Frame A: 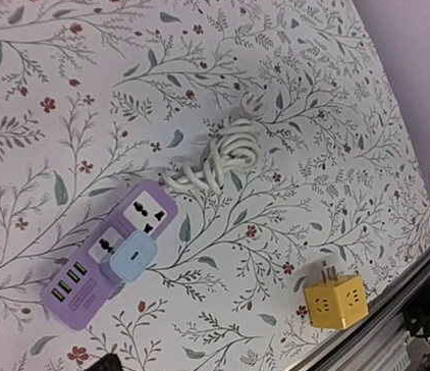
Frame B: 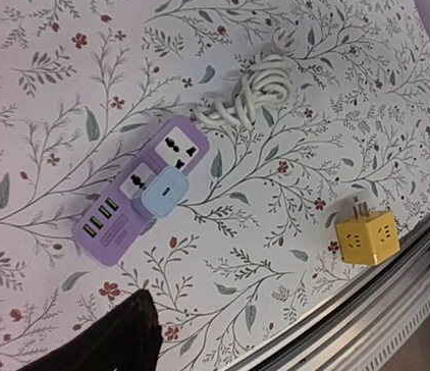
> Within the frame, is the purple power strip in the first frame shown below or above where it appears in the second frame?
below
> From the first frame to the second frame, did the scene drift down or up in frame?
up
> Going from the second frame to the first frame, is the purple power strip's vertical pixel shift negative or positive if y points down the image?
positive
